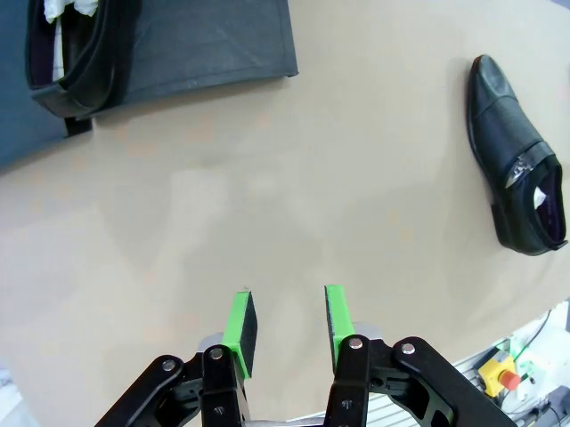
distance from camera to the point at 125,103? 25.5 cm
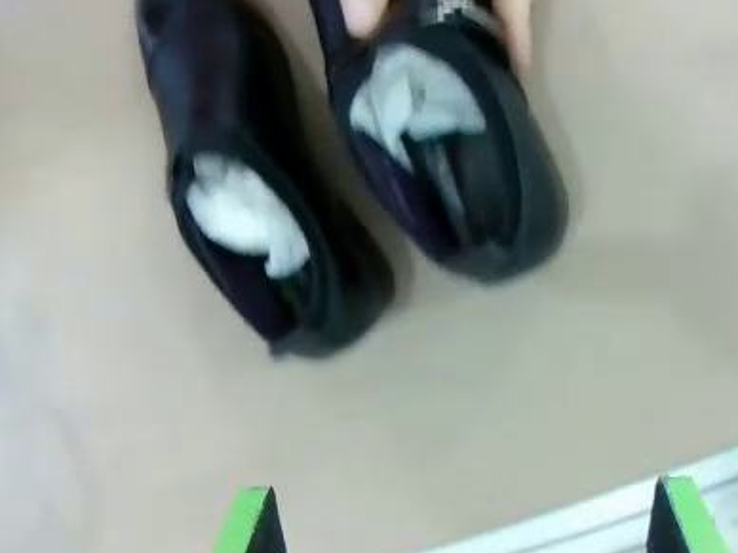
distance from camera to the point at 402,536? 43.8 cm
